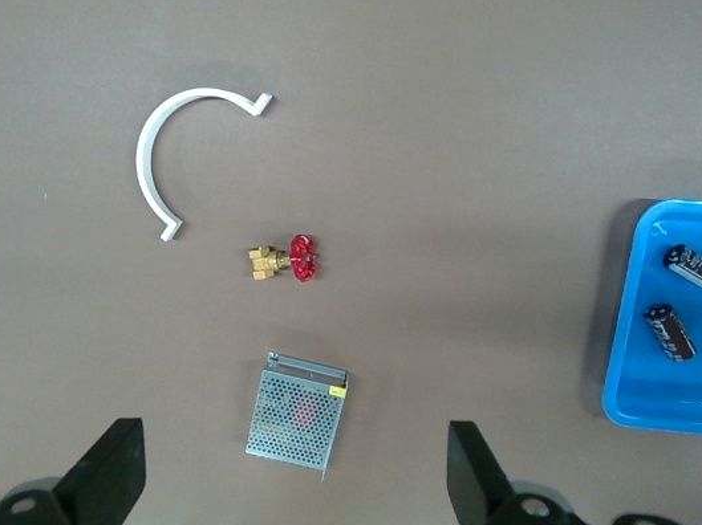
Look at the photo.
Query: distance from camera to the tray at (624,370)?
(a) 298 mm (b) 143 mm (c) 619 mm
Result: (c)
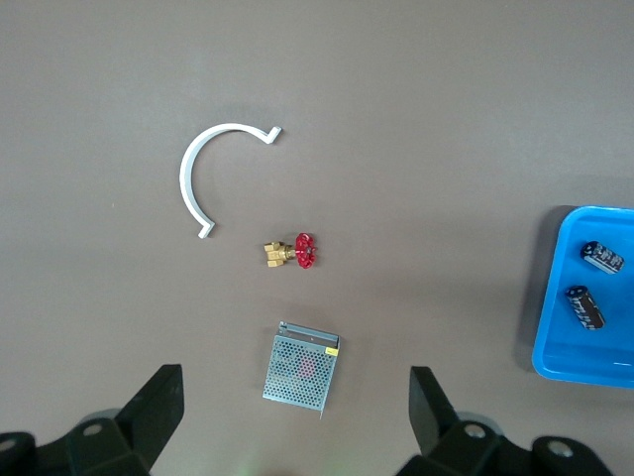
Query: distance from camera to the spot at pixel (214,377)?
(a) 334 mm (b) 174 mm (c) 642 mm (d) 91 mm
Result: (c)
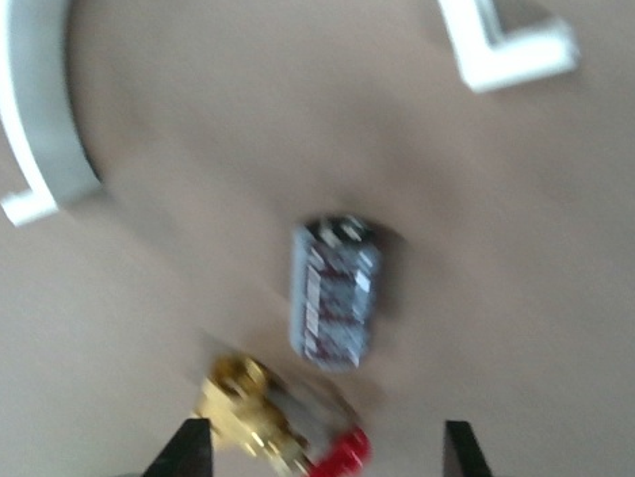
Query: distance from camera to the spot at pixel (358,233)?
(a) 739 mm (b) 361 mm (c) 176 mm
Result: (c)
